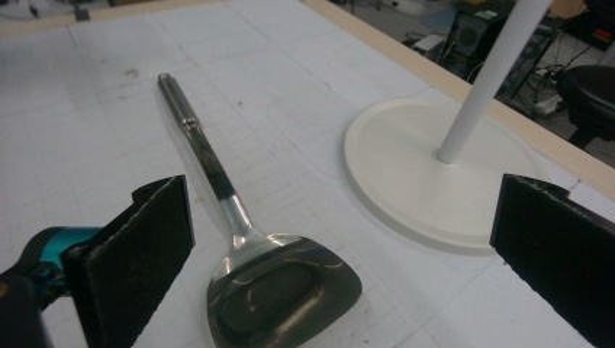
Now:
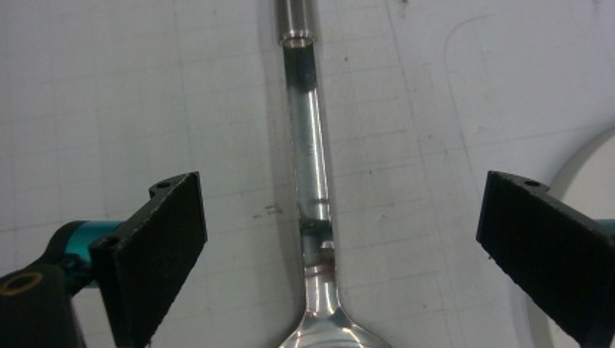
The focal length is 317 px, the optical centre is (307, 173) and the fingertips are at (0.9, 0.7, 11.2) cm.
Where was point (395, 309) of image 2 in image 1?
[288, 221]
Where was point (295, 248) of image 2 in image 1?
[217, 212]
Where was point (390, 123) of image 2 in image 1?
[251, 147]
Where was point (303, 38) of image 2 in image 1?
[192, 122]
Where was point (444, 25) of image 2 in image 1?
[263, 106]
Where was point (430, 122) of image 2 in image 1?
[271, 141]
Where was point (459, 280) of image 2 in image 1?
[317, 198]
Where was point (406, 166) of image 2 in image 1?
[266, 160]
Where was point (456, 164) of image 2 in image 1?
[292, 153]
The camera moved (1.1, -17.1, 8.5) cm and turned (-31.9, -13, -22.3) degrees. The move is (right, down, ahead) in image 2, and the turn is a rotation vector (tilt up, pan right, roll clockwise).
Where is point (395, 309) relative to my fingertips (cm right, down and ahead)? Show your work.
Same point in image 1: (288, 221)
Lens distortion: small
Corrected for the turn = (288, 221) rotated by (31.9, 13, 22.3) degrees = (381, 43)
Parallax in y = 43 − 309 = -266 px
Pixels from centre = 43 − 173 = -130 px
Depth = (focal length × move down − pixels from centre × move ahead) ÷ parallax = (317 × (-17.1) − (-130) × 8.5) ÷ (-266) = (-5420.7 − (-1105)) ÷ (-266) = -4315.7 ÷ (-266) = 16.2 cm
Right of the camera = (x − centre x) × depth ÷ focal length = (395 − 307) × 16.2 ÷ 317 = 4.5 cm
Down from the camera = (y − centre y) × depth ÷ focal length = (309 − 173) × 16.2 ÷ 317 = 7.0 cm
Offset = (right, down, depth) − fingertips = (4.5, 7.0, 16.2) − (0.9, 0.7, 11.2) = (3.6, 6.3, 5.0) cm
Between the fingers? no
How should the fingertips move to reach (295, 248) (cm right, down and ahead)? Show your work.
Same point in image 1: (217, 212)
Lens distortion: small
Corrected for the turn = (217, 212) rotated by (31.9, 13, 22.3) degrees = (314, 5)
Parallax in y = 5 − 248 = -243 px
Pixels from centre = 5 − 173 = -168 px
Depth = (focal length × move down − pixels from centre × move ahead) ÷ parallax = (317 × (-17.1) − (-168) × 8.5) ÷ (-243) = (-5420.7 − (-1428)) ÷ (-243) = -3992.7 ÷ (-243) = 16.4 cm
Right of the camera = (x − centre x) × depth ÷ focal length = (295 − 307) × 16.4 ÷ 317 = -0.6 cm
Down from the camera = (y − centre y) × depth ÷ focal length = (248 − 173) × 16.4 ÷ 317 = 3.9 cm
Offset = (right, down, depth) − fingertips = (-0.6, 3.9, 16.4) − (0.9, 0.7, 11.2) = (-1.5, 3.2, 5.2) cm
Between the fingers? no
